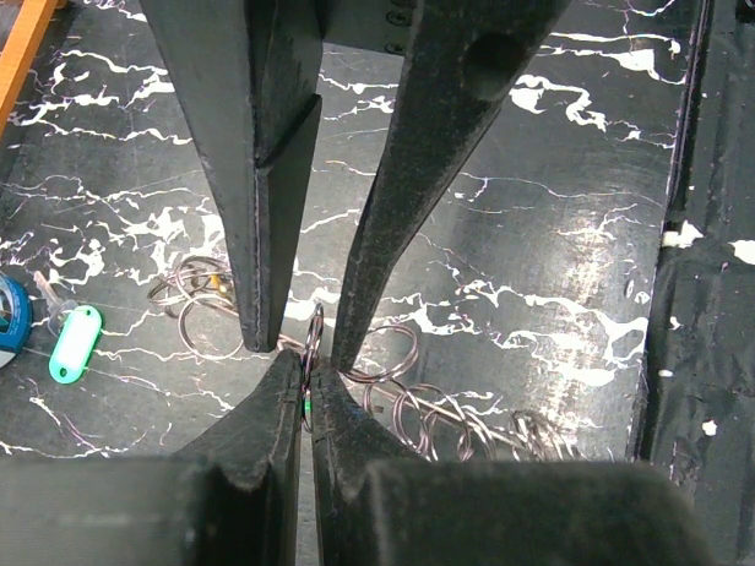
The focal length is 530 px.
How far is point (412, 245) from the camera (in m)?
0.294
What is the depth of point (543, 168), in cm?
28.9
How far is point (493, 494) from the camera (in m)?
0.032
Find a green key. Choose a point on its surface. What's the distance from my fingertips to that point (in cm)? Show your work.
Where the fingertips would meet: at (305, 362), depth ≈ 14.9 cm
Green key: at (80, 333), depth ≈ 32.1 cm
Forward = object depth − fingertip depth = 32.1 − 14.9 = 17.2 cm
Right of the fingertips ≈ -14.0 cm
Down from the fingertips ≈ 0.3 cm
Straight-line distance = √(forward² + right² + down²) = √(17.2² + (-14.0)² + 0.3²) = 22.2 cm
